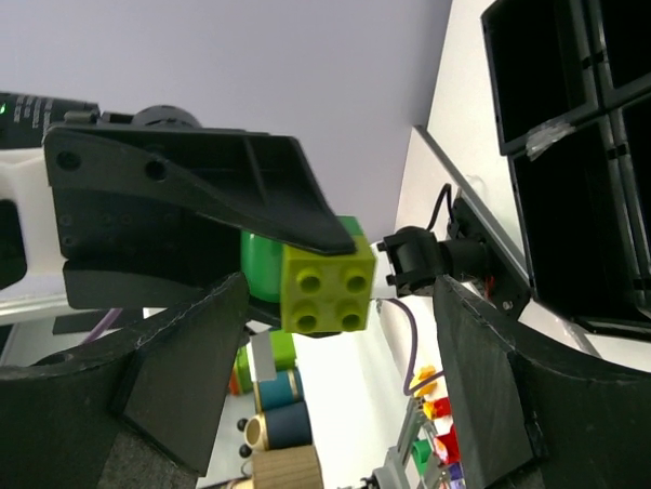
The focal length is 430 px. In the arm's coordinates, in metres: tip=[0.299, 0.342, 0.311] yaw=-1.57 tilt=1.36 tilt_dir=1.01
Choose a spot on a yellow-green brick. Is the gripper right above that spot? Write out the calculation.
Yellow-green brick: at (327, 287)
Where the gripper would land: (339, 279)
Gap right in the image ≈ 0.001 m
Gap up in the image ≈ -0.002 m
Image right, in the arm's axes = (cos(yaw), sin(yaw)) = (cos(-1.57), sin(-1.57)) = (0.001, -1.000)
Image up, in the arm's axes = (-sin(yaw), cos(yaw)) = (1.000, 0.001)
Move = gap right × image right + gap up × image up = 0.001 × (0.001, -1.000) + (-0.002) × (1.000, 0.001) = (-0.002, -0.001) m
Target = tip + move = (0.299, 0.342) + (-0.002, -0.001) = (0.297, 0.341) m
Distance to move = √((-0.002)² + (-0.001)²) = 0.002 m
Lined up (within 0.02 m)? 0.002 < 0.02, so yes
